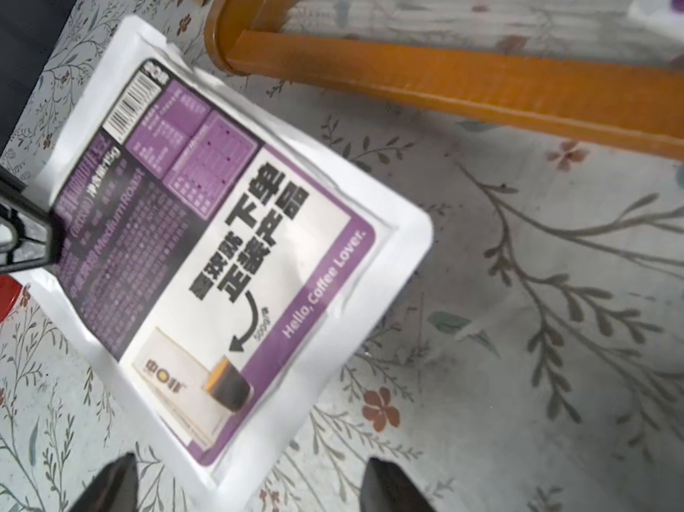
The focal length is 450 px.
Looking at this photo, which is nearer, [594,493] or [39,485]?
[594,493]

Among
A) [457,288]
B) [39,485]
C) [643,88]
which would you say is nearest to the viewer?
[643,88]

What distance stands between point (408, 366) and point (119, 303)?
0.330ft

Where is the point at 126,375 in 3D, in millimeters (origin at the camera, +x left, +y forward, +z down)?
(63, 123, 33)

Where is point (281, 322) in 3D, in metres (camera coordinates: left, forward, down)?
(0.016, 0.115, 0.016)

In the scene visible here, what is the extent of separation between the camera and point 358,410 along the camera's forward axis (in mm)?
172

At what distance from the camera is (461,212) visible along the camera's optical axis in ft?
0.576

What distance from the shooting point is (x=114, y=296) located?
0.411 feet

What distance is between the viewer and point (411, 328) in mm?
172

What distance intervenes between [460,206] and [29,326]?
0.330 metres

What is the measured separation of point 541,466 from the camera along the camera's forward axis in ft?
0.469

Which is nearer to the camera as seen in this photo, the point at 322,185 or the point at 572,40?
the point at 322,185

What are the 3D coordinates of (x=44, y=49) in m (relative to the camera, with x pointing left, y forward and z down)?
(0.380, 0.503, -0.247)

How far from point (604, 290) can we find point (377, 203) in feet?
0.256

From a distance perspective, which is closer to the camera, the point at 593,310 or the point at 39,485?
the point at 593,310

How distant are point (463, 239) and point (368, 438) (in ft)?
0.244

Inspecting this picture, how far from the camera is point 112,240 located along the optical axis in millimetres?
127

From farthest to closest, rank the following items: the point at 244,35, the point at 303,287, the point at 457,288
1. the point at 244,35
2. the point at 457,288
3. the point at 303,287

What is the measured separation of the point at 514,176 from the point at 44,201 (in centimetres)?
16.2

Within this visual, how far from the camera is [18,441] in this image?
0.282m

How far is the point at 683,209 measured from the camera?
14.6 centimetres

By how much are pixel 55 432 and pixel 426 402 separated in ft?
0.785

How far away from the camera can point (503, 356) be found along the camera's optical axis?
15.6 cm
